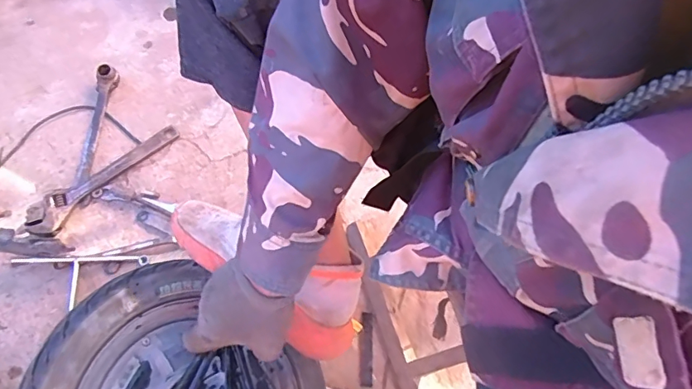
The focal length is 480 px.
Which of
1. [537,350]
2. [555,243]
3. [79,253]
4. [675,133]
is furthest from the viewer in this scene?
[79,253]

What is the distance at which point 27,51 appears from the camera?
884 millimetres

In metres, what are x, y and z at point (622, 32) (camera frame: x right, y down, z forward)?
(0.079, -0.047, 0.146)

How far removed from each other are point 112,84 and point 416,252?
722 mm

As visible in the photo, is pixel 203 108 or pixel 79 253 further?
pixel 203 108

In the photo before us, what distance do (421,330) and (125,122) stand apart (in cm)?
62.7

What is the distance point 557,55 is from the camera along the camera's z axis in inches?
6.01

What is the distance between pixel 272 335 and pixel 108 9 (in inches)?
33.32

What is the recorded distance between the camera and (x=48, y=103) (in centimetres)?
84.2

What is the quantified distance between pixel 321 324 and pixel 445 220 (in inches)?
10.05

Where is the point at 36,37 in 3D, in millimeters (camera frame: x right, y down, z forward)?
(-649, -327, 909)

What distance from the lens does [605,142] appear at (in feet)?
0.455

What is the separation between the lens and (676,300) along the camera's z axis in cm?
12.5

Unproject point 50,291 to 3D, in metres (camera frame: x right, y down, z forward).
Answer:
(-0.458, 0.151, 0.710)

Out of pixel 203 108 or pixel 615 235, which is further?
pixel 203 108

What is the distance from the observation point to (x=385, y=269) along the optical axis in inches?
16.03

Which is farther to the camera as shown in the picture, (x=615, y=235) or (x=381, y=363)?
(x=381, y=363)

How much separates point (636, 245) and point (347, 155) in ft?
0.898

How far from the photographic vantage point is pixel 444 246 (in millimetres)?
379

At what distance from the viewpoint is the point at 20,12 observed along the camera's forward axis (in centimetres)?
92.8

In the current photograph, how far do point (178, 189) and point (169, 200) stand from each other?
2.5 centimetres

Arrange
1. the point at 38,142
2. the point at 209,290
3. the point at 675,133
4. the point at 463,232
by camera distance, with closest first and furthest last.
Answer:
the point at 675,133
the point at 463,232
the point at 209,290
the point at 38,142

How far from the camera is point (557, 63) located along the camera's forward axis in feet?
0.507
